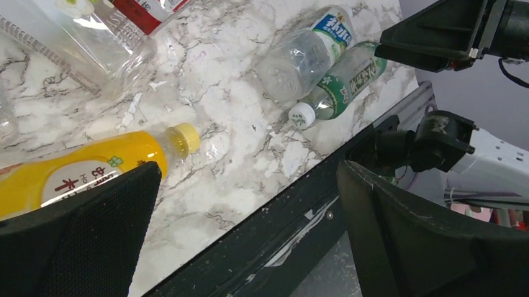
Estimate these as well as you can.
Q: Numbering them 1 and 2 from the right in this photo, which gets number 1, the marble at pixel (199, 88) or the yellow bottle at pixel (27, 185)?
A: the marble
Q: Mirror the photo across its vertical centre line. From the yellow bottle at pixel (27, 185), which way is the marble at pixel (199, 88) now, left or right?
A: left
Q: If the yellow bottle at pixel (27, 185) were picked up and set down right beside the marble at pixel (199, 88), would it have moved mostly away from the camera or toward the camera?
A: away from the camera
